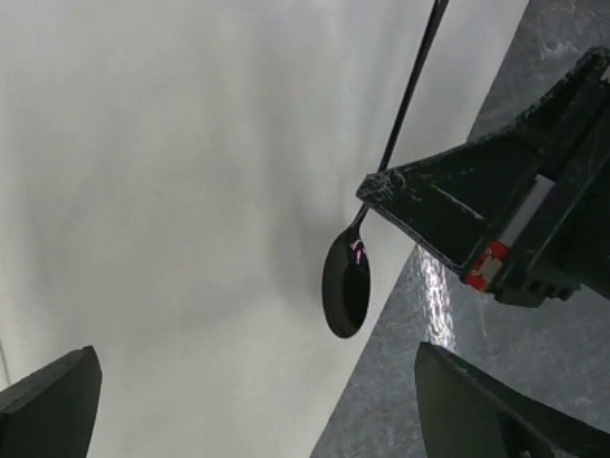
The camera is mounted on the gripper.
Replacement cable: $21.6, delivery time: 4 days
- nearer the camera? the surface at 384,99 or the surface at 197,297
- The surface at 197,297
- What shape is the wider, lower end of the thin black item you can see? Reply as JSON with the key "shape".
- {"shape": "oval"}
- Depth to the surface at 304,242, please.
- 343 mm
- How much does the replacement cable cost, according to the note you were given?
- The replacement cable costs $21.6.
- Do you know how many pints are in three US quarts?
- Six pints
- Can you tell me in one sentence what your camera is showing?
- A black spoon with a long thin handle is next to a black gripper, with a large white surface on the left and a mottled grey surface on the right.
